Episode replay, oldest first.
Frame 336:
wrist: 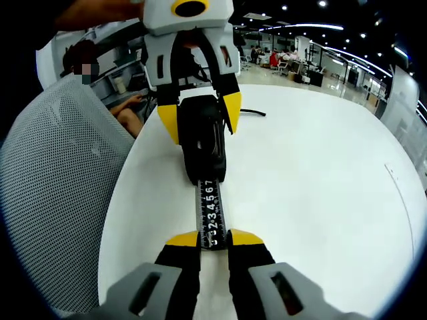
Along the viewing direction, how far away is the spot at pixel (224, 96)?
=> Roughly 13.6 cm.
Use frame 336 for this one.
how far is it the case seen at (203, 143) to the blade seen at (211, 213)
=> Roughly 6.7 cm.
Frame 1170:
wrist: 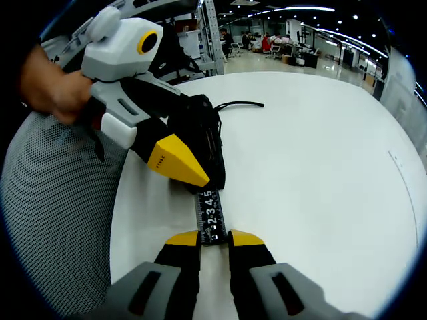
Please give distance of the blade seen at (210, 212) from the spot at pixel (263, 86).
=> Roughly 34.0 cm.
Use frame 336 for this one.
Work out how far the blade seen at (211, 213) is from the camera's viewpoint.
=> Roughly 12.6 cm.
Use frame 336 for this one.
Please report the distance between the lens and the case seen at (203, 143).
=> Roughly 13.1 cm.
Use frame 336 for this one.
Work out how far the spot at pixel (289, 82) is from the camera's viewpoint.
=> Roughly 298.1 cm.
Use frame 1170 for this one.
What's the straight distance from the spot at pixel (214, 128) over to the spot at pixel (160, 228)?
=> Roughly 11.8 cm.
